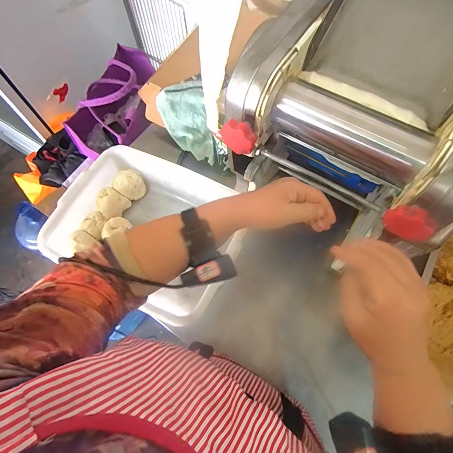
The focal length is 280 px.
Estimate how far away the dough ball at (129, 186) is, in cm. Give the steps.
Edge pixels: (115, 175), (145, 194)
Actual span ≈ 8.1 cm
Span in pixels = √((145 − 115)² + (194 − 175)²) = 36 px
Distance from the camera = focal length × actual span / span in pixels = 280 × 8.1 / 36 = 63.0 cm
